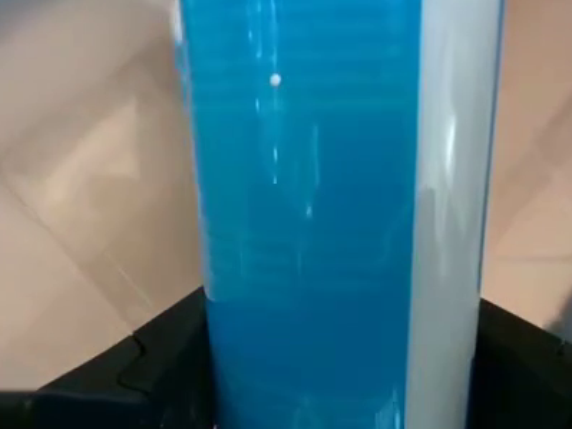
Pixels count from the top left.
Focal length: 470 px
the spot at pixel x=310, y=363 distance from lens: 7.0 cm.
the spot at pixel x=390, y=2 ↔ the spot at pixel x=354, y=234 distance: 3.0 cm.
distance from camera to the blue tube @ x=339, y=198: 6.4 cm.
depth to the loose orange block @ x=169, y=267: No loose orange block in this image.
